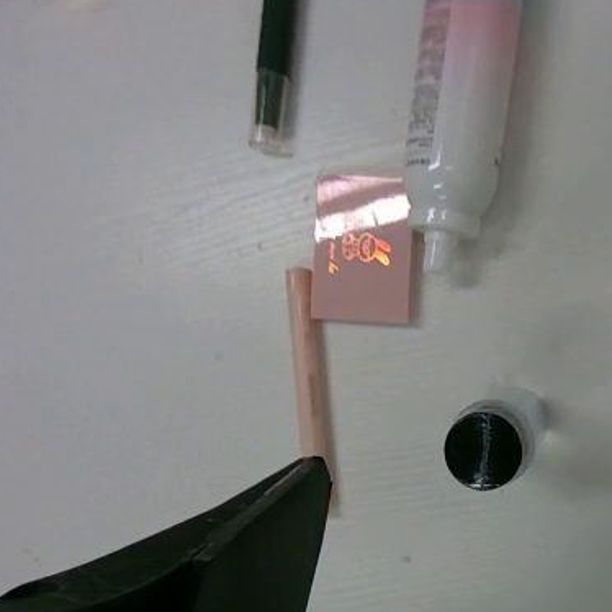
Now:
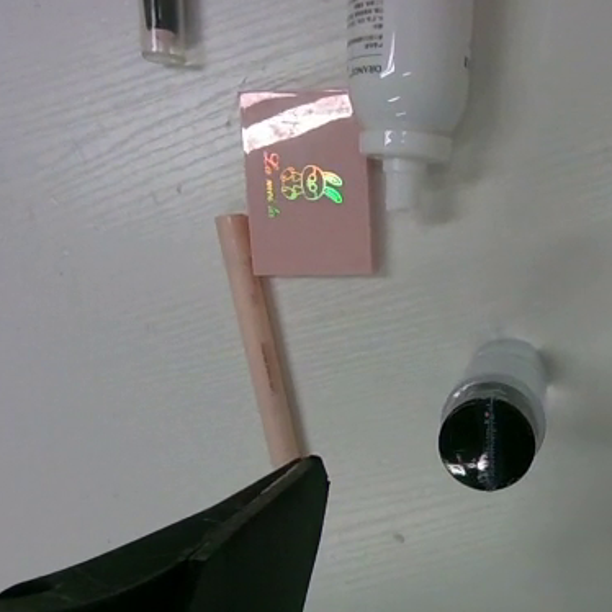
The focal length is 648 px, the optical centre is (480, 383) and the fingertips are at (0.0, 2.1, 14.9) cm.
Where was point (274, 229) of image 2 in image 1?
[331, 283]
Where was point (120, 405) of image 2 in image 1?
[183, 420]
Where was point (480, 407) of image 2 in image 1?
[480, 419]
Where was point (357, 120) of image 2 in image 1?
[408, 200]
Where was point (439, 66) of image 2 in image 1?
[475, 162]
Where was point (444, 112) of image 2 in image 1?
[476, 198]
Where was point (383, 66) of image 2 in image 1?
[432, 160]
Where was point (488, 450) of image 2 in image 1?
[483, 455]
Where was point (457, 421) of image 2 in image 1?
[460, 431]
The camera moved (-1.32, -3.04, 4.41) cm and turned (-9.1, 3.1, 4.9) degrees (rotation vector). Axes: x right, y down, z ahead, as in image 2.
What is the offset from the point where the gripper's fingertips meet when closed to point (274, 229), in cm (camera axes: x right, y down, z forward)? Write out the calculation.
In image 1: (331, 283)
Lens distortion: small
Corrected for the turn = (331, 283) rotated by (9.1, -3.1, -4.9) degrees = (274, 187)
Parallax in y = 187 - 229 = -42 px
Pixels from centre = 187 - 383 = -196 px
Depth = (focal length * move down - pixels from centre * move ahead) / parallax = (648 * (-3.04) - (-196) * 4.41) / (-42) = (-1969.92 - (-864.36)) / (-42) = -1105.56 / (-42) = 26.3 cm
Right of the camera = (x - centre x) * depth / focal length = (274 - 480) * 26.3 / 648 = -8.4 cm
Down from the camera = (y - centre y) * depth / focal length = (229 - 383) * 26.3 / 648 = -6.3 cm
Offset = (right, down, depth) - fingertips = (-8.4, -6.3, 26.3) - (0.0, 2.1, 14.9) = (-8.4, -8.4, 11.4) cm
If I closed now, would that point be between the fingertips? no
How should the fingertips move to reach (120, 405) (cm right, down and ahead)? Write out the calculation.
In image 1: (183, 420)
Lens distortion: small
Corrected for the turn = (183, 420) rotated by (9.1, -3.1, -4.9) degrees = (139, 344)
Parallax in y = 344 - 405 = -61 px
Pixels from centre = 344 - 383 = -39 px
Depth = (focal length * move down - pixels from centre * move ahead) / parallax = (648 * (-3.04) - (-39) * 4.41) / (-61) = (-1969.92 - (-171.99)) / (-61) = -1797.93 / (-61) = 29.5 cm
Right of the camera ~ -16.6 cm
Down from the camera ~ 1.0 cm
Offset = (right, down, depth) - fingertips = (-16.6, 1.0, 29.5) - (0.0, 2.1, 14.9) = (-16.6, -1.1, 14.6) cm
If I closed now, would that point be between the fingertips? no
